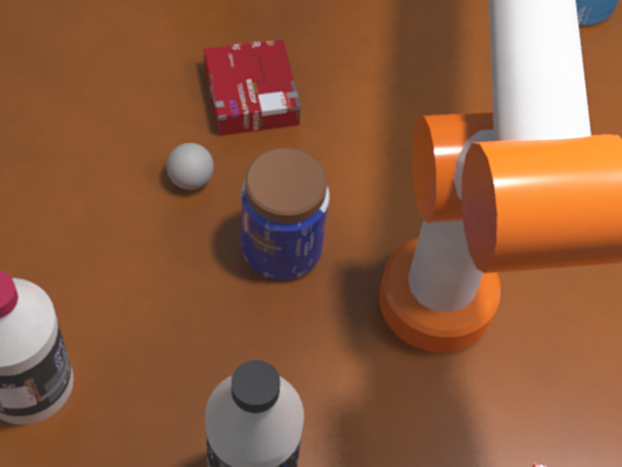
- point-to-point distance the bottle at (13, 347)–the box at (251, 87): 0.348 m
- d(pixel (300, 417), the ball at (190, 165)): 0.286 m
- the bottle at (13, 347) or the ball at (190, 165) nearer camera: the bottle
